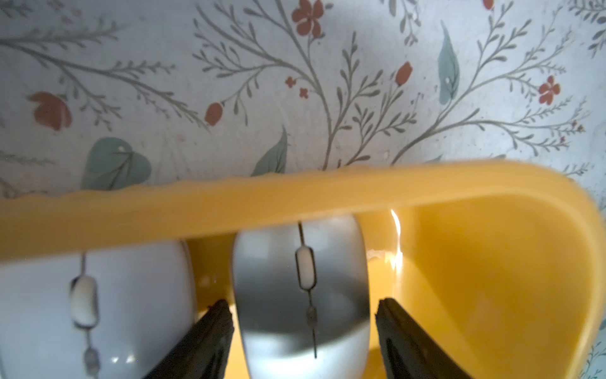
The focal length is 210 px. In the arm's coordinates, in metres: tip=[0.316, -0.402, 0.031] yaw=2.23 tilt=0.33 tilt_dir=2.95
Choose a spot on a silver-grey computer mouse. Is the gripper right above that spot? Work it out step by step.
Silver-grey computer mouse: pixel (294, 295)
Where the gripper would land: (302, 309)
Gap right in the picture ≈ -0.007 m
Gap up in the picture ≈ 0.018 m
Picture right, in the arm's axes = (cos(yaw), sin(yaw)) = (cos(2.23), sin(2.23)) = (-0.612, 0.790)
Picture up, in the arm's axes = (-sin(yaw), cos(yaw)) = (-0.790, -0.612)
Move = gap right · picture right + gap up · picture up = -0.007 · (-0.612, 0.790) + 0.018 · (-0.790, -0.612) = (-0.010, -0.017) m
New position = tip + move = (0.316, -0.402) + (-0.010, -0.017) = (0.306, -0.419) m
Distance to move = √((-0.010)² + (-0.017)²) = 0.01972 m
Lined up (within 0.02 m)? 0.01972 < 0.02, so yes
